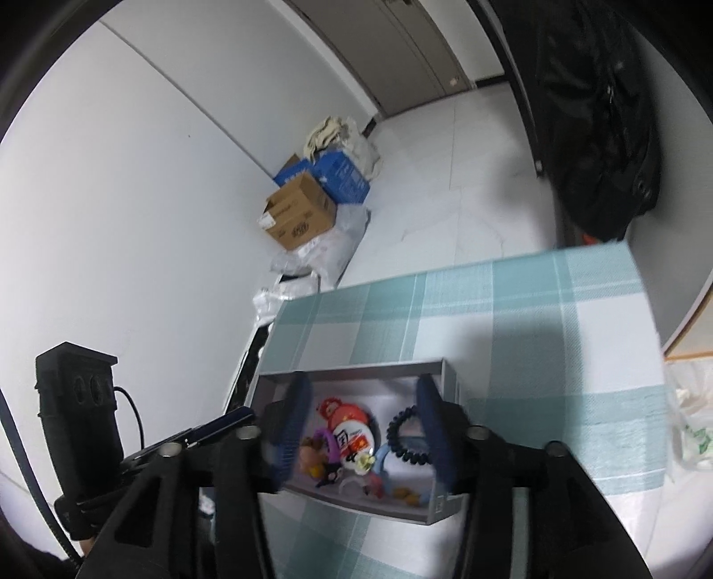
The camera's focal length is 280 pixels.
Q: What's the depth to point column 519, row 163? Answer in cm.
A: That's 85.8 cm.
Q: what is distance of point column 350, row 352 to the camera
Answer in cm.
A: About 28.4 cm.
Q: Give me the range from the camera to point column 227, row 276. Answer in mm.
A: It's 1015 mm away.
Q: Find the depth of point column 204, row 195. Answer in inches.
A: 36.1 in from the camera.
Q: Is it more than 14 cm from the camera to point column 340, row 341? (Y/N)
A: Y
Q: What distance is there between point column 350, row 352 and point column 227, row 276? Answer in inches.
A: It comes to 36.4 in.
